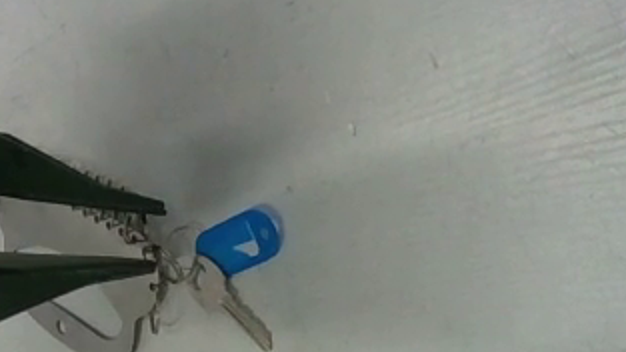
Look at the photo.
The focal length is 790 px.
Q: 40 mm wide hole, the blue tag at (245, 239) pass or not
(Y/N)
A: Y
